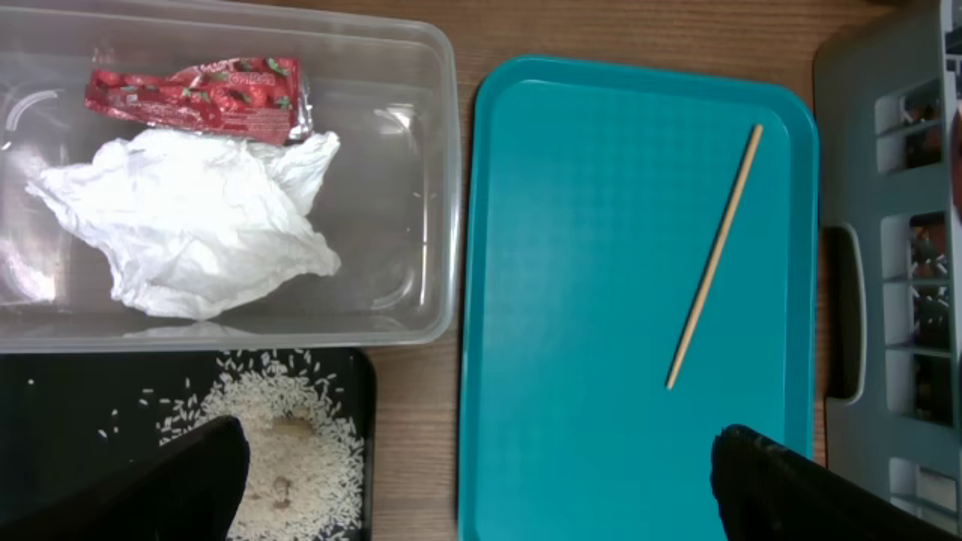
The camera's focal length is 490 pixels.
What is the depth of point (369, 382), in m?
0.368
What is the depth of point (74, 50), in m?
0.298
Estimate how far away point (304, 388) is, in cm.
36.0
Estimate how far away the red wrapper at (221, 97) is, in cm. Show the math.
True span ≈ 13.1 cm
Edge pixels: (86, 90), (304, 102)
Apparent span = √((304 − 86)² + (102 − 90)²) = 218 px
Depth = focal length × true span ÷ apparent span = 490 × 13.1 ÷ 218 = 29.4 cm
